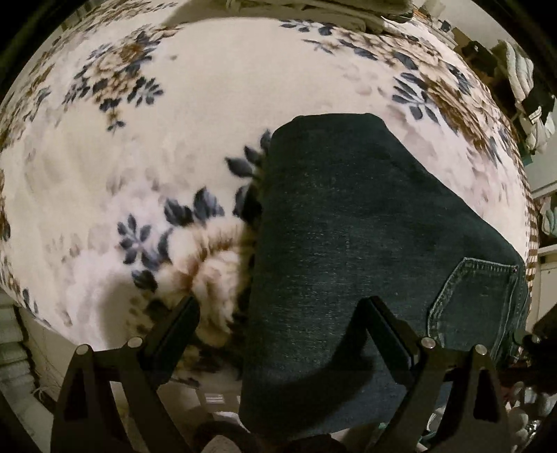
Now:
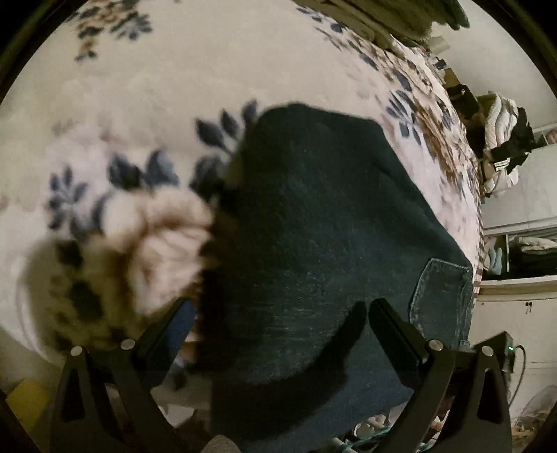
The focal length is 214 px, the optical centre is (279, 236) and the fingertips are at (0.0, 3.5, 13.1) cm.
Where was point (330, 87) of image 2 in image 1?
[330, 95]
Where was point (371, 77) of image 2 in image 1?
[370, 70]
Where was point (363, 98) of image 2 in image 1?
[365, 95]
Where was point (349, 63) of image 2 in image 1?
[344, 64]
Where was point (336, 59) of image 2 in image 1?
[331, 65]
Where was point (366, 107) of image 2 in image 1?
[370, 103]
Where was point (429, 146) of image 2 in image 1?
[448, 120]
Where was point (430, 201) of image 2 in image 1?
[458, 178]
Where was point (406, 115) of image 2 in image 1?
[416, 96]
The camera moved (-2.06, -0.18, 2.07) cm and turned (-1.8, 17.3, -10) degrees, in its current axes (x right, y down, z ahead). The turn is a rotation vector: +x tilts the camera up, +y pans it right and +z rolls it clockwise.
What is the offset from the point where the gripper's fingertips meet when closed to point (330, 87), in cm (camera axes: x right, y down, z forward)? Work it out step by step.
Match in image 1: (330, 95)
Lens distortion: too large to triangulate
Depth ≈ 14.0 cm
Right of the camera ≈ 4.1 cm
Down from the camera ≈ -12.1 cm
Offset = (right, down, depth) − fingertips = (4.1, -12.1, 14.0) − (0.0, 3.5, 13.1) = (4.1, -15.6, 0.9) cm
Between the fingers? no
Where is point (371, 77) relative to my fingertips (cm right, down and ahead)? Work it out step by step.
Match in image 1: (370, 70)
Lens distortion: too large to triangulate
Depth ≈ 17.1 cm
Right of the camera ≈ 10.1 cm
Down from the camera ≈ -17.5 cm
Offset = (right, down, depth) − fingertips = (10.1, -17.5, 17.1) − (0.0, 3.5, 13.1) = (10.1, -21.0, 4.0) cm
Between the fingers? no
